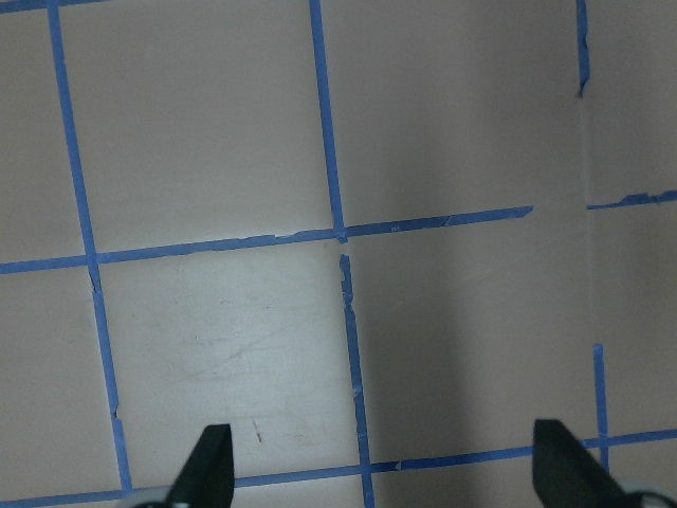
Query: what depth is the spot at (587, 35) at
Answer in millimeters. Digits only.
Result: 458
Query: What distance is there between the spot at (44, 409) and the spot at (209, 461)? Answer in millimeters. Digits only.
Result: 460
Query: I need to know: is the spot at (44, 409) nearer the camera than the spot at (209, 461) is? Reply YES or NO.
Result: NO
